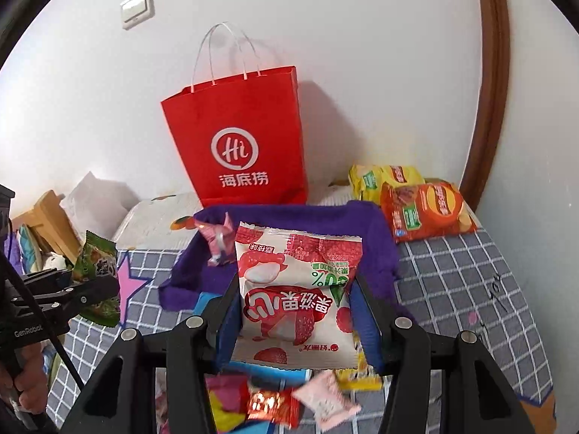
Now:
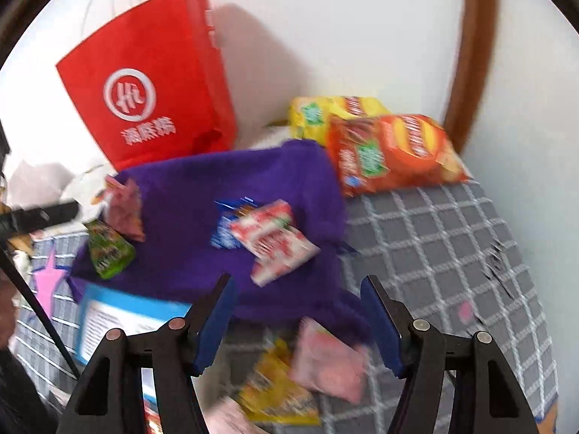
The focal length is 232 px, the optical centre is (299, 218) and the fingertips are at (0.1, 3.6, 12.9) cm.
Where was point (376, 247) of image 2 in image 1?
[414, 275]
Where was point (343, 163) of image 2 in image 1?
[394, 221]
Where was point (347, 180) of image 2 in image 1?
[396, 232]
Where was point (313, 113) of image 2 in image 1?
[370, 180]
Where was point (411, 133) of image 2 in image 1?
[438, 198]
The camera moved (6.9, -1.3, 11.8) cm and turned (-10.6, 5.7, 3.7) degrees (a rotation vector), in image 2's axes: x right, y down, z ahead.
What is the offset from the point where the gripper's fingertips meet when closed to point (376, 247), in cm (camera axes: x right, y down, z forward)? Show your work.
Same point in image 1: (414, 275)
Lens distortion: too large to triangulate
Depth ≈ 23.2 cm
Right of the camera ≈ 8.1 cm
Down from the camera ≈ 3.0 cm
From the fingertips = (right, down, depth) - fingertips = (8.1, 3.0, 23.2) - (0.1, 3.6, 12.9) = (8.0, -0.6, 10.3) cm
If I closed now, would that point be between the fingertips? no
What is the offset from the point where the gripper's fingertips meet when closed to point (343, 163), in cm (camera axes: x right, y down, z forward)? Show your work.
Same point in image 1: (394, 221)
Lens distortion: too large to triangulate
Depth ≈ 26.0 cm
Right of the camera ≈ 5.2 cm
Down from the camera ≈ -6.4 cm
From the fingertips = (right, down, depth) - fingertips = (5.2, -6.4, 26.0) - (0.1, 3.6, 12.9) = (5.1, -10.0, 13.1) cm
If I closed now, would that point be between the fingertips? no
